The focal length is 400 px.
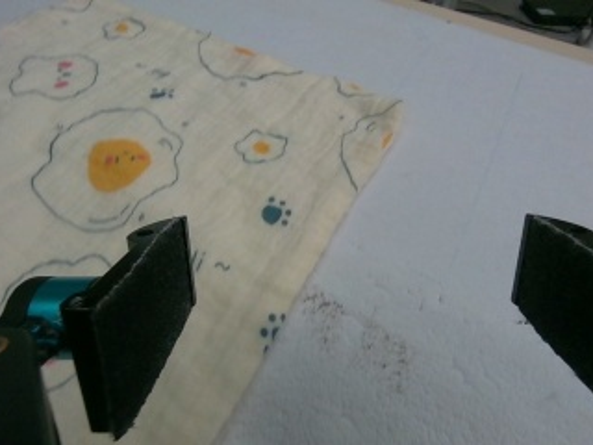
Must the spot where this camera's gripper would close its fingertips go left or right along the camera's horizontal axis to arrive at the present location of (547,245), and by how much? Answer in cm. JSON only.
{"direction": "right", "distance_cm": 4.2}

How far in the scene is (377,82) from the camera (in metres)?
0.272

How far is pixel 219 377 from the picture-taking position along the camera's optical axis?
0.487ft

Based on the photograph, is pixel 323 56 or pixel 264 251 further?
pixel 323 56

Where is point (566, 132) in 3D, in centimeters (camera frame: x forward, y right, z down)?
(24.6, 17.0, -5.7)

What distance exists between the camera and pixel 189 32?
0.305 metres

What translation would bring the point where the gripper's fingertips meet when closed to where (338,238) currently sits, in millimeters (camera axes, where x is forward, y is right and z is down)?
(78, 7, 1)

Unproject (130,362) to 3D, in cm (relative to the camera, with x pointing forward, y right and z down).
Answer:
(7.2, -2.9, 2.5)

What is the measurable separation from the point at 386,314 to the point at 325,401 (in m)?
0.043

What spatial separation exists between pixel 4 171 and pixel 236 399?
16.9 centimetres

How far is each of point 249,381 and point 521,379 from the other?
103 mm

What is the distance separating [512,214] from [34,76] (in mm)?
300

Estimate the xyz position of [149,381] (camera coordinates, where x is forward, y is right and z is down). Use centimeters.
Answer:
(7.8, -2.8, 3.0)

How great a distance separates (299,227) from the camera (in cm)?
19.3

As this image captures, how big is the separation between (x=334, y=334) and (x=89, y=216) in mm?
127

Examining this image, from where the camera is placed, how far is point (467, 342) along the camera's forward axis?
0.159 meters

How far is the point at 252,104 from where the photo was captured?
0.828 ft

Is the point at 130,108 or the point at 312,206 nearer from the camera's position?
the point at 312,206

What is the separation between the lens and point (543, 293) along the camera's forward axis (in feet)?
0.287

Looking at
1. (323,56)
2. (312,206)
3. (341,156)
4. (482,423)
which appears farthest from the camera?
(323,56)

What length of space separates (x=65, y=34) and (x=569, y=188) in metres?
0.351

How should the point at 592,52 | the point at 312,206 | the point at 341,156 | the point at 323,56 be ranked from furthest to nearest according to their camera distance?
the point at 592,52, the point at 323,56, the point at 341,156, the point at 312,206

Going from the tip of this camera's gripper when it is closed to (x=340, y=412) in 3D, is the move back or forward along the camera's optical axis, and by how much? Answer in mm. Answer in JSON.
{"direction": "forward", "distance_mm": 30}

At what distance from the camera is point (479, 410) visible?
14.3 centimetres

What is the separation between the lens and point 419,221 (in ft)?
0.648

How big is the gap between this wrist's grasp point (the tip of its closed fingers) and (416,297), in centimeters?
7.5

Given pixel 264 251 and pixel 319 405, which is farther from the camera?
pixel 264 251
